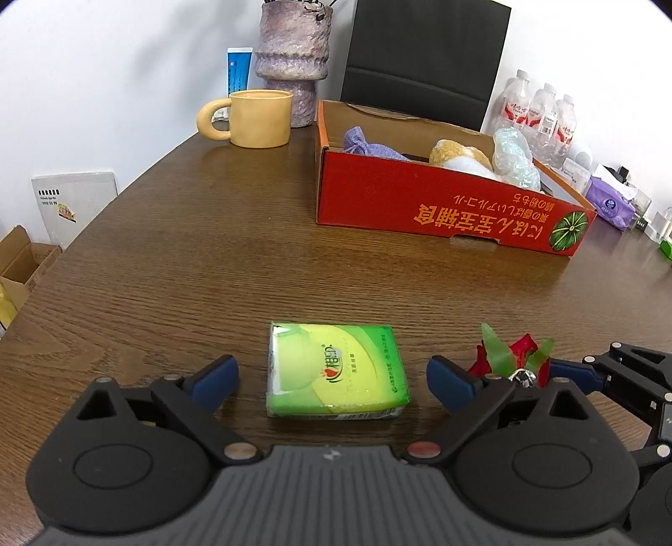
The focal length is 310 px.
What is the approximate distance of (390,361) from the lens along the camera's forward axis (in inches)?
5.86

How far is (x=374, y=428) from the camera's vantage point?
14.4 centimetres

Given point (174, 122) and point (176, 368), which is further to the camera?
point (174, 122)

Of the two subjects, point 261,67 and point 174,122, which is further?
point 174,122

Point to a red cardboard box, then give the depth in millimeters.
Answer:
(440, 202), 259 millimeters

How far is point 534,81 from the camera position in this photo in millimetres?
486

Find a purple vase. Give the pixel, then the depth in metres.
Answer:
(294, 54), 0.409 metres

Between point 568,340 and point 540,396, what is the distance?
187 mm

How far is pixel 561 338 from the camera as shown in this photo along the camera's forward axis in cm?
20.7

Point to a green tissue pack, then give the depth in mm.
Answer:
(336,369), 143 mm

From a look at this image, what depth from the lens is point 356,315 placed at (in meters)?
0.200

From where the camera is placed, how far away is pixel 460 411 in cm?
7.5

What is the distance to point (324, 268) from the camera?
9.08 inches

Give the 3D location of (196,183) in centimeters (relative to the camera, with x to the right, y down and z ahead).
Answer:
(-15.2, -11.0, 31.5)

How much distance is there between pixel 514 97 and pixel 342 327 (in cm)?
63.9

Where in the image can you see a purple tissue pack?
[609,202]

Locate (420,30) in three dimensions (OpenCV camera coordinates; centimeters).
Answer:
(14.1, -40.7, 37.1)

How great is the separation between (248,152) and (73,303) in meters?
0.312

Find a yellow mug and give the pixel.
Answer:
(252,117)

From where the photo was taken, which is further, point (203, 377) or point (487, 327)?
point (487, 327)

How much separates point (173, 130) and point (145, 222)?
1.674 feet

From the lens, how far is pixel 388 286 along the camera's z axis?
22.4 cm
